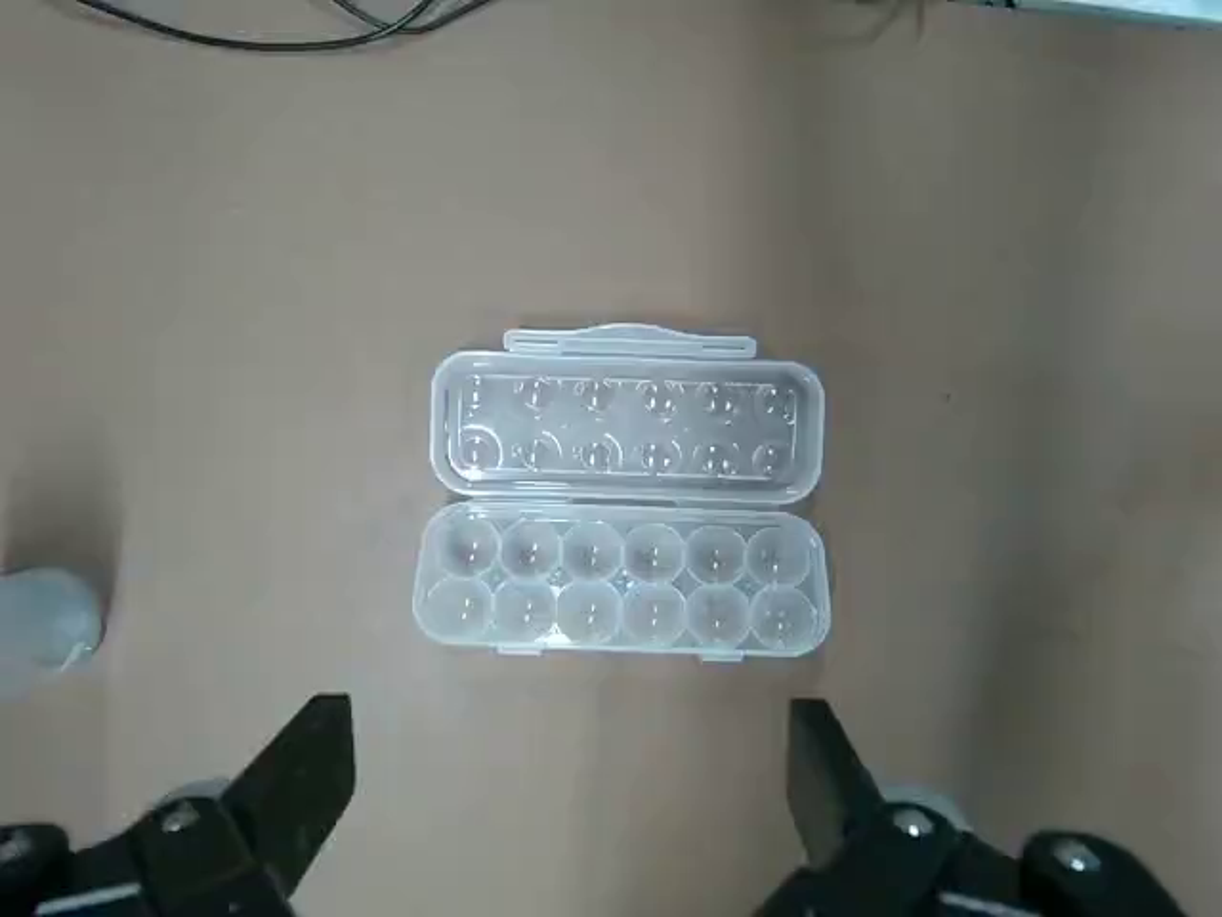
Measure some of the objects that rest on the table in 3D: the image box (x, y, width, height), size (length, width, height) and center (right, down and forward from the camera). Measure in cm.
clear plastic egg container: [414, 501, 417, 160], [30.6, 10.5, 5.7], [0.9, 9.1, 56.6] cm
clear plastic egg container: [432, 325, 391, 179], [30.1, 13.0, 2.3], [1.1, -3.2, 57.7] cm

